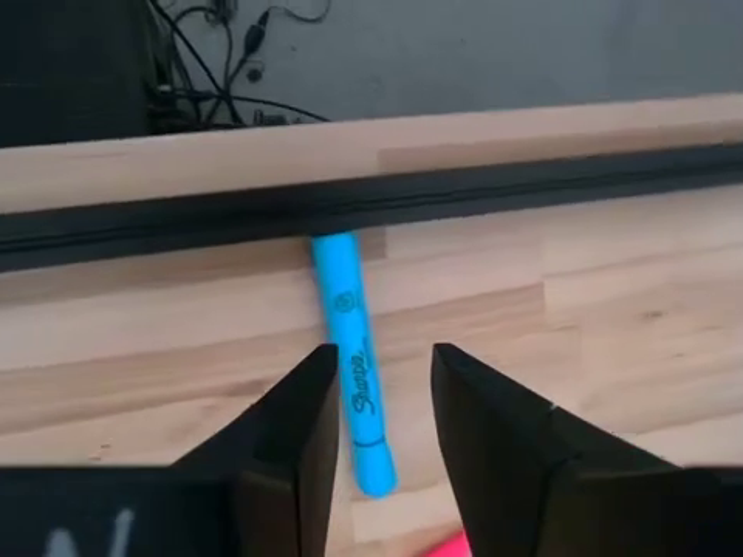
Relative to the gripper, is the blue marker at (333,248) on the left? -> yes
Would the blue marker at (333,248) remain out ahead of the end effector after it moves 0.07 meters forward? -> yes
